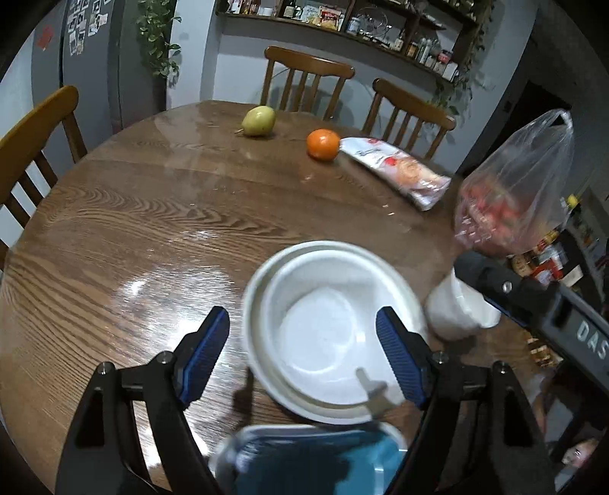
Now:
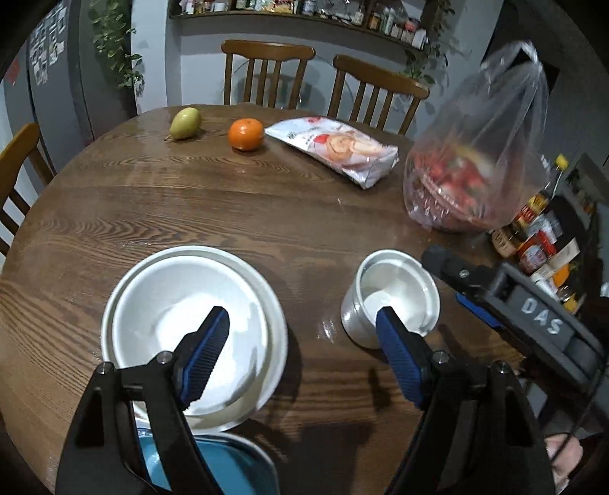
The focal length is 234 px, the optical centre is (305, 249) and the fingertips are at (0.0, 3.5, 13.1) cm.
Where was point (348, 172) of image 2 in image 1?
[414, 195]
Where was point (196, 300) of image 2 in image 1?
[323, 294]
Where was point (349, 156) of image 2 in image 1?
[417, 181]
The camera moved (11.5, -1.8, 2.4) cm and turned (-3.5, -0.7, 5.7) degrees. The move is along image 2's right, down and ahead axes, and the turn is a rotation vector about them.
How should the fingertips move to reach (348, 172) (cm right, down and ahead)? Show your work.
Match in image 1: (414, 195)
Lens distortion: too large to triangulate
Depth by eye ≈ 32.6 cm
Right of the camera ≈ 6.3 cm
Down from the camera ≈ -11.3 cm
Offset = (right, down, depth) - fingertips = (6.3, -11.3, 32.6) - (0.0, 3.5, 13.1) = (6.3, -14.8, 19.5) cm
Between the fingers? no
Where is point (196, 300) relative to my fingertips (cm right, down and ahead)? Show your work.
Match in image 1: (323, 294)
Lens distortion: too large to triangulate
Depth by eye ≈ 18.2 cm
Right of the camera ≈ -9.4 cm
Down from the camera ≈ 4.4 cm
Offset = (right, down, depth) - fingertips = (-9.4, 4.4, 18.2) - (0.0, 3.5, 13.1) = (-9.4, 0.9, 5.1) cm
Between the fingers? no
